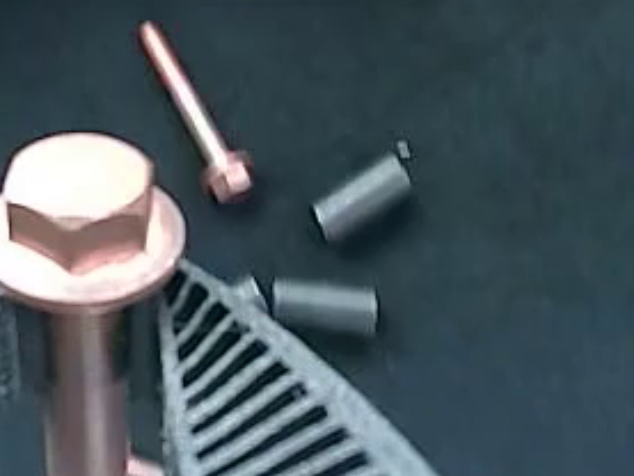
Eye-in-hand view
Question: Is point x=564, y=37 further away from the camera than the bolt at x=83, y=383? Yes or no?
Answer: yes

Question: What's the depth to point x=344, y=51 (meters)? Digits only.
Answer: 0.407

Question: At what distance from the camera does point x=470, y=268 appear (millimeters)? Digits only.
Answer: 385

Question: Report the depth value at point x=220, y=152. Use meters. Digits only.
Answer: 0.387

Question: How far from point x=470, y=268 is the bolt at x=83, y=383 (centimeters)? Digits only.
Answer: 27.3

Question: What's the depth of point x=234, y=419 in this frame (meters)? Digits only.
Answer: 0.102

